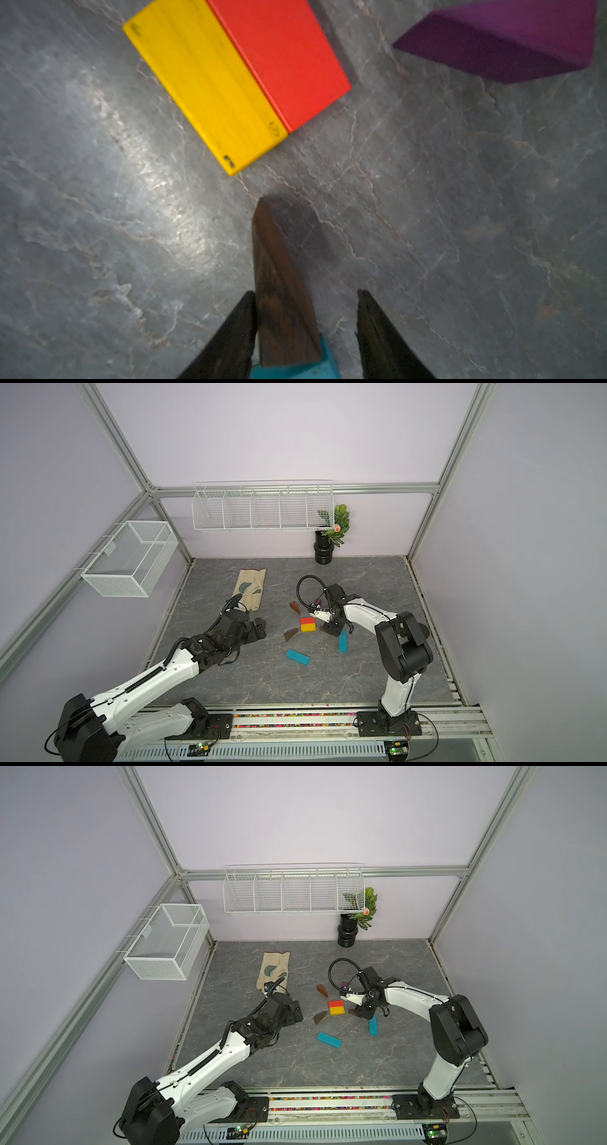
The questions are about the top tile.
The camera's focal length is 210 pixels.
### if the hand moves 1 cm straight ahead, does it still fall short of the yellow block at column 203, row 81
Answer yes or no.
Yes

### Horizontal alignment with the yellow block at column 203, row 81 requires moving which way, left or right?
Left

